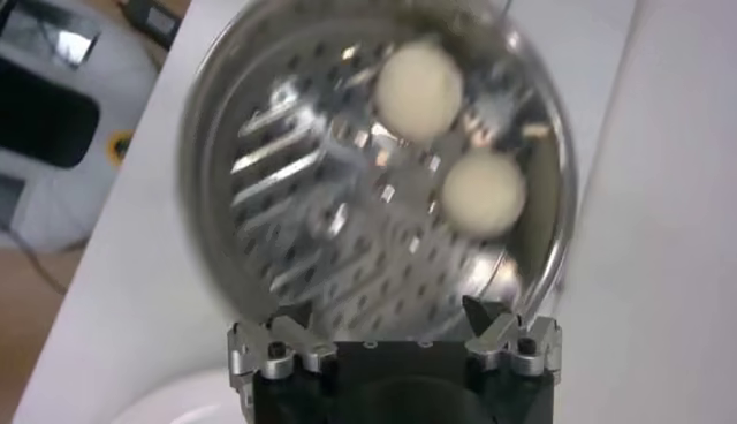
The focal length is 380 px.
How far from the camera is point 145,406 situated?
391 mm

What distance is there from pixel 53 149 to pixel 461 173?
91.1 centimetres

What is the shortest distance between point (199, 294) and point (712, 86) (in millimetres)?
683

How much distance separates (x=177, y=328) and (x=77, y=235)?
0.64 m

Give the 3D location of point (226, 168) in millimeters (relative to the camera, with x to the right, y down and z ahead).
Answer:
(-115, -40, 301)

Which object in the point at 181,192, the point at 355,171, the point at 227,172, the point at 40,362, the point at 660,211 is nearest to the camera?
the point at 181,192

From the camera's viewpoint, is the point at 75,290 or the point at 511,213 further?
the point at 75,290

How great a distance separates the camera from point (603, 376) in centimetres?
49.4

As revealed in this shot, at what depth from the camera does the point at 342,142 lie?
1.083 ft

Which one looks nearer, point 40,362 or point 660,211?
point 40,362

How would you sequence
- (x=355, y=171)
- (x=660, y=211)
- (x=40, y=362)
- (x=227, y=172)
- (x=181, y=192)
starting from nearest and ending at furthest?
(x=181, y=192) → (x=227, y=172) → (x=355, y=171) → (x=40, y=362) → (x=660, y=211)

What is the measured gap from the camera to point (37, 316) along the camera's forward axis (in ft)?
3.34

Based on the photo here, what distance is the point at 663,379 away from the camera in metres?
0.50

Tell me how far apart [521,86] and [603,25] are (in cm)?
40.6

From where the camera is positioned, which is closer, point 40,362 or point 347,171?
point 347,171

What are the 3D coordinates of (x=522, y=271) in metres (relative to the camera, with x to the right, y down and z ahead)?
(0.130, 0.045, 0.325)

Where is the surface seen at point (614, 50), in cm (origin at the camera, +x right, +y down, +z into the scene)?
(38.4, -26.7, 59.3)

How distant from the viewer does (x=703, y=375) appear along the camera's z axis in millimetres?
511

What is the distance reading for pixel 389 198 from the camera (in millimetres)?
339

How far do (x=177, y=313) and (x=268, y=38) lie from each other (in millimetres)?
312

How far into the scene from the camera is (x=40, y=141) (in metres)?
0.80

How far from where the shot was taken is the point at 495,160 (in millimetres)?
330

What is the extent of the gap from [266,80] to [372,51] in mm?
99
